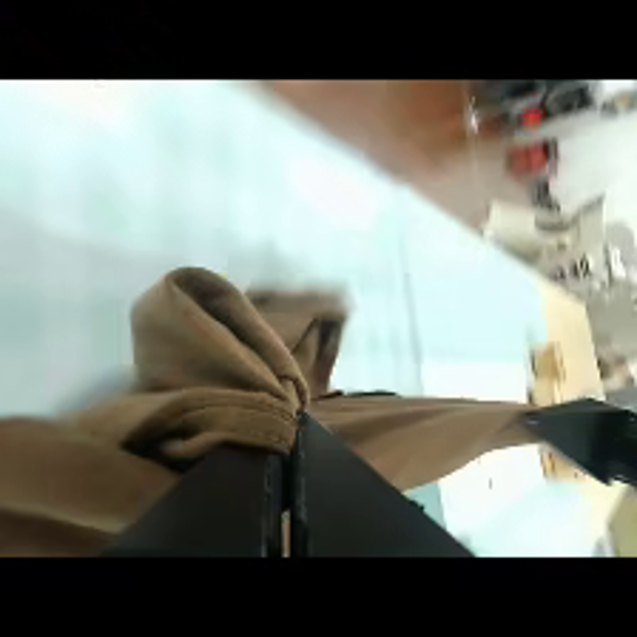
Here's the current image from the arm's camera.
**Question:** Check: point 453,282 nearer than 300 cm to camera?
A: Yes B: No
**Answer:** A

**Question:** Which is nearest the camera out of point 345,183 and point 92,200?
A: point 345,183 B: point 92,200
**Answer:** B

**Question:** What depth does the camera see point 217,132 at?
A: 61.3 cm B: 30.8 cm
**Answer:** A

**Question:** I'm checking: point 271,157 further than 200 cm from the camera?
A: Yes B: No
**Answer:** B

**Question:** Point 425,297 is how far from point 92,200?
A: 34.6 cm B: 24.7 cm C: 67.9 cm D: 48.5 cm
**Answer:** C

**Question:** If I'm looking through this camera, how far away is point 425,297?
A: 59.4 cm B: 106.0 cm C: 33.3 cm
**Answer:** B

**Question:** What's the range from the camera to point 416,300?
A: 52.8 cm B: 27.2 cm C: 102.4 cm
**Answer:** C

